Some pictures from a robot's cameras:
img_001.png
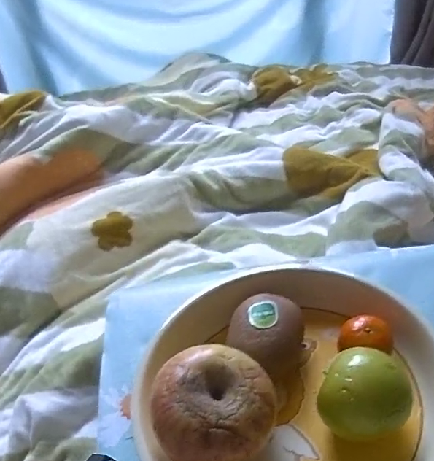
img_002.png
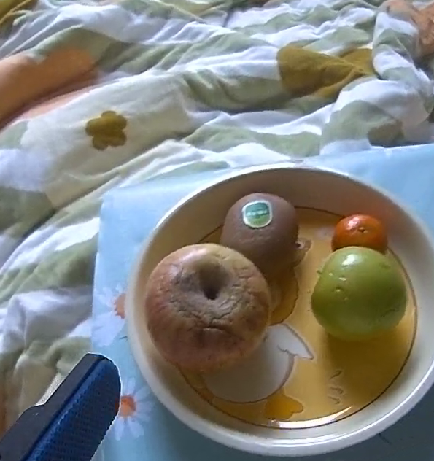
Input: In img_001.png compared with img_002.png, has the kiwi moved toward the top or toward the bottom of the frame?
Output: Toward the bottom
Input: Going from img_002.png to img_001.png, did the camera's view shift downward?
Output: No
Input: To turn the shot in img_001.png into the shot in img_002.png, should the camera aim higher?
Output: No
